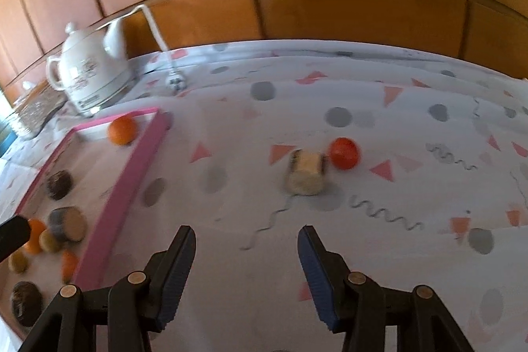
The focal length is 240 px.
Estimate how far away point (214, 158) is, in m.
0.245
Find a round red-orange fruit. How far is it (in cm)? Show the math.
Position in the image: (344, 152)
Endpoints: (335, 139), (353, 167)
Apparent size = √((353 - 335)² + (167 - 139)²) = 33 px
True size ≈ 3.0 cm
Distance = focal length · true size / apparent size = 240 · 3.0 / 33 = 21.8 cm
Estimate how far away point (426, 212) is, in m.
0.162
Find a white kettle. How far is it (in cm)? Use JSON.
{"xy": [94, 71], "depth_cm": 36.6}
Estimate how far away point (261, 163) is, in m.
0.234
